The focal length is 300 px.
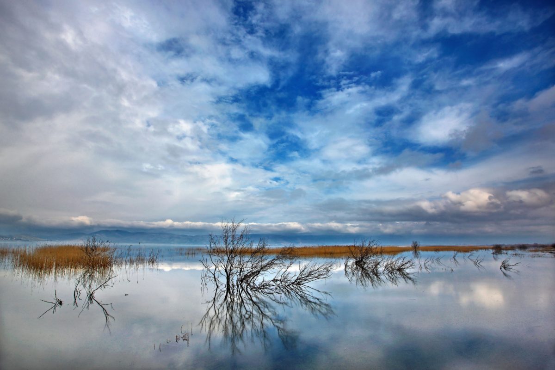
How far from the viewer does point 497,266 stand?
24938mm

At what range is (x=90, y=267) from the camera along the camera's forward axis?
640 inches

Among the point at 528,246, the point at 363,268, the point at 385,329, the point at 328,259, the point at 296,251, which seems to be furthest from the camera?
the point at 528,246

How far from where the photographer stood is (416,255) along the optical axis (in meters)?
38.6

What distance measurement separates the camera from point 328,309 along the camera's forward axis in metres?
10.5

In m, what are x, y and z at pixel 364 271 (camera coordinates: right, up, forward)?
(6.11, -6.05, 21.27)

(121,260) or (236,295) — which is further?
(121,260)

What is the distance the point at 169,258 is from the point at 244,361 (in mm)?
27604

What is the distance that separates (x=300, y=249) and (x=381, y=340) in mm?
34965

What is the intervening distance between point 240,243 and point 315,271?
4521mm

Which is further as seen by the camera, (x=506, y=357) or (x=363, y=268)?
(x=363, y=268)

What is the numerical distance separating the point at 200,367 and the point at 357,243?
21.0 meters

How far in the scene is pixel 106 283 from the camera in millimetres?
15758

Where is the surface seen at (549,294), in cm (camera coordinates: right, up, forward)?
(1176, -474, 1312)

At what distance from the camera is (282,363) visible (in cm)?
600

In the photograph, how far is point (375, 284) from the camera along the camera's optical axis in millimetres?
15891

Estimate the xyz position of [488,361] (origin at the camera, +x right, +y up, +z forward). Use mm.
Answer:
(4260, -3560, 6117)

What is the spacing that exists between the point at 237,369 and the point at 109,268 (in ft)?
58.0

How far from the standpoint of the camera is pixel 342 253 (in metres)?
37.2

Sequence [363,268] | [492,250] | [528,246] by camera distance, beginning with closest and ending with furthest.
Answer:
[363,268], [492,250], [528,246]

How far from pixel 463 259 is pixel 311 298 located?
26.7m

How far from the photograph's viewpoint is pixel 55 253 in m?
24.2

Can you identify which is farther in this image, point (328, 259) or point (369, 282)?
point (328, 259)
